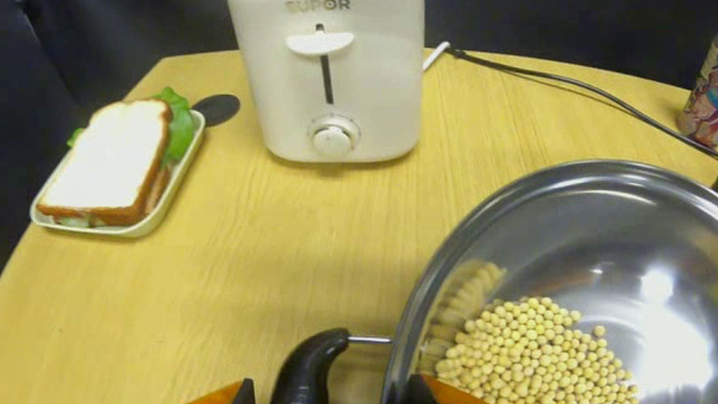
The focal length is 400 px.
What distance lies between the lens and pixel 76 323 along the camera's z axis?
205 millimetres

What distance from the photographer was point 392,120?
0.873ft

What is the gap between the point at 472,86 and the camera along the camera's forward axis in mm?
385

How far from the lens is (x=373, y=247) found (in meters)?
0.25

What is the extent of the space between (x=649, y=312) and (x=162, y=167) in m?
0.36

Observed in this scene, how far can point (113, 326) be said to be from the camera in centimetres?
20.6

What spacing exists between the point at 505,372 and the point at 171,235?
238mm

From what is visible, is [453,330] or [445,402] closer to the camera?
[445,402]

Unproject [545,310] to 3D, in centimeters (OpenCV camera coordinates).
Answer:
(10.4, 6.6, 19.2)

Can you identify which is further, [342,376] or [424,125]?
[424,125]

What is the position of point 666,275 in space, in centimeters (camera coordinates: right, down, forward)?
(19.4, 4.8, 18.7)

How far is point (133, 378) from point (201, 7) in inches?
20.53

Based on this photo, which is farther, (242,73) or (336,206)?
(242,73)

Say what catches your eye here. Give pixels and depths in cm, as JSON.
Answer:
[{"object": "desk", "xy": [244, 265], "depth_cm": 24.1}]

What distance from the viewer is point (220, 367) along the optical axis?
0.627 ft

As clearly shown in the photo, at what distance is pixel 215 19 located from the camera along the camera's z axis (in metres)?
0.48

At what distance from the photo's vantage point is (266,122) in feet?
0.90

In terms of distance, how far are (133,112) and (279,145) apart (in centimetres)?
14.6
